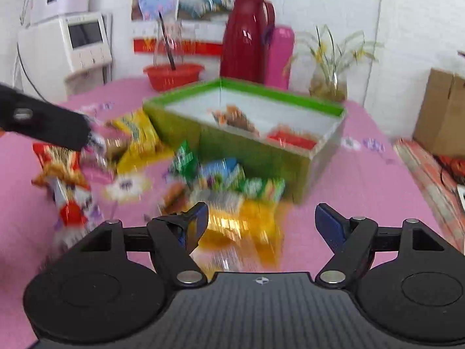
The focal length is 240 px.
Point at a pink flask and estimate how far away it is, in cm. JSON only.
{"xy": [282, 40], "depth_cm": 55.0}
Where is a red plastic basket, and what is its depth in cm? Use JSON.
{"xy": [164, 79], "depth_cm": 60.0}
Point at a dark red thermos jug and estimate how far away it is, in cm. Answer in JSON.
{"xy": [244, 49], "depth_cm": 61.4}
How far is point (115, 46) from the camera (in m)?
0.772
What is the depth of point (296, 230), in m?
0.240
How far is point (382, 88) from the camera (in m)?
0.705
